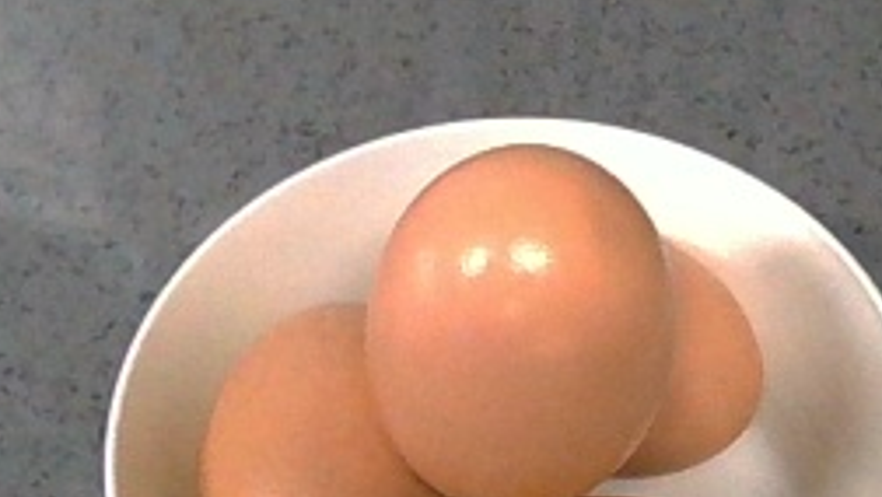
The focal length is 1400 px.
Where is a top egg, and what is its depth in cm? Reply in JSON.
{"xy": [523, 302], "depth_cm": 17.1}
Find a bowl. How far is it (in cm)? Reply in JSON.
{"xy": [820, 491], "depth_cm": 21.8}
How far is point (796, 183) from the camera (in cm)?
29.2
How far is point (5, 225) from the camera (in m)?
0.29
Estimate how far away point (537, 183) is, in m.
0.17
